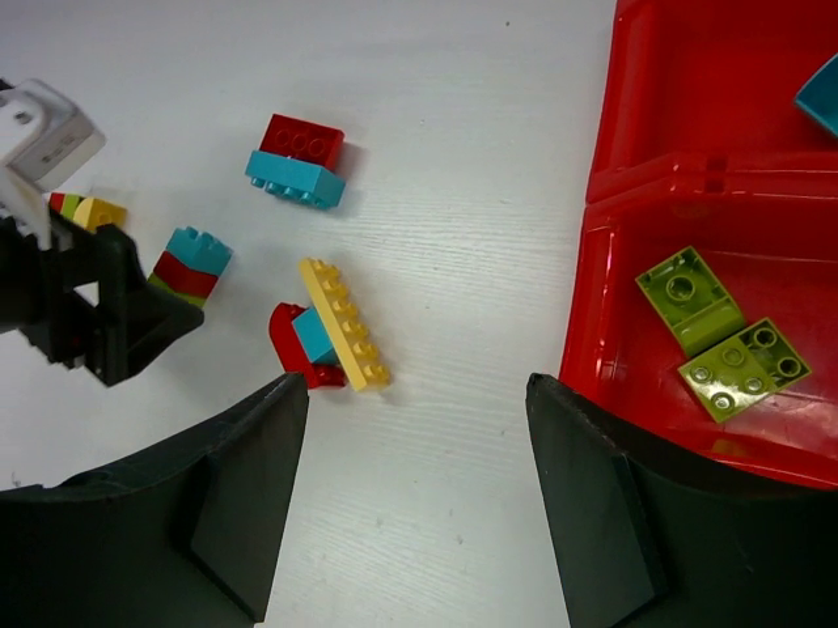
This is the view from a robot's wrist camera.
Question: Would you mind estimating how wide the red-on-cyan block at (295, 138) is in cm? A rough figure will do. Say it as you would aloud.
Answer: three centimetres

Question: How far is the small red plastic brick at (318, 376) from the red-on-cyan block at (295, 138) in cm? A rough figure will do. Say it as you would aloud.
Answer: seventeen centimetres

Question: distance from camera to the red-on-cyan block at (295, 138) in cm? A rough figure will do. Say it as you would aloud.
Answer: thirty-seven centimetres

